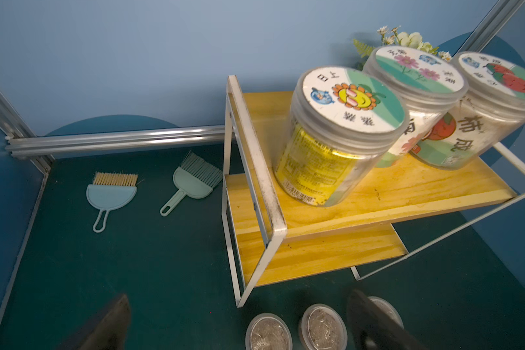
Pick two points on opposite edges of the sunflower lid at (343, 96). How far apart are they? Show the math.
Actual size ≈ 7.5 cm
Edges: (303, 77), (402, 124)
Apparent size = √((402 − 303)² + (124 − 77)²) = 110 px
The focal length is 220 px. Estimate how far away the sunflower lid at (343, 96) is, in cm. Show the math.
Depth = focal length × actual size / apparent size = 220 × 7.5 / 110 = 15.0 cm
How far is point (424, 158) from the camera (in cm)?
25.1
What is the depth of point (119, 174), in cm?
58.2
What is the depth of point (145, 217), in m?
0.53
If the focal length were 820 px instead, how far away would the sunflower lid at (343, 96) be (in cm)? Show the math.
Depth = focal length × actual size / apparent size = 820 × 7.5 / 110 = 55.9 cm
